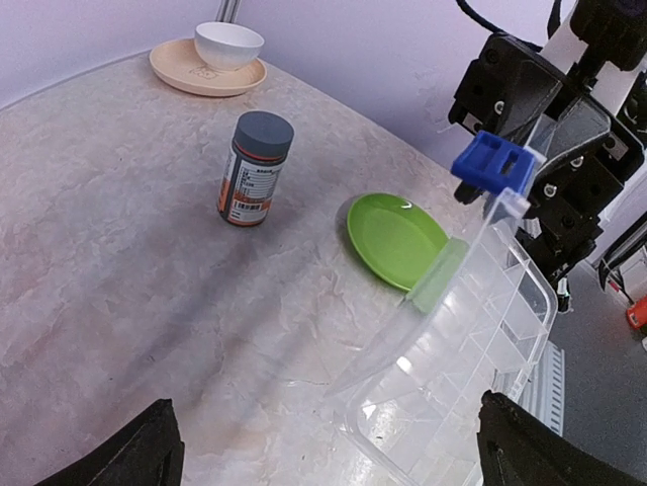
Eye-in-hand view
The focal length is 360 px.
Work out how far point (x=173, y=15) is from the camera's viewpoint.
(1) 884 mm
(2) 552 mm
(2) 552 mm
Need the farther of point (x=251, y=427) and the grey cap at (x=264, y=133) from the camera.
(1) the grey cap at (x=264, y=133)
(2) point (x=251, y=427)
(1) the grey cap at (x=264, y=133)
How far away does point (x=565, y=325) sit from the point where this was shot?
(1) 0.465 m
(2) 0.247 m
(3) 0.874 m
(1) 0.465 m
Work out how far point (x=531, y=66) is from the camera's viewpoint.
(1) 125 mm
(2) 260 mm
(1) 125 mm
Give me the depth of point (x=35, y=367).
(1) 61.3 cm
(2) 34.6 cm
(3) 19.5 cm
(3) 19.5 cm
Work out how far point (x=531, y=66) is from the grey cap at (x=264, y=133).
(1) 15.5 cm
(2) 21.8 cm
(2) 21.8 cm
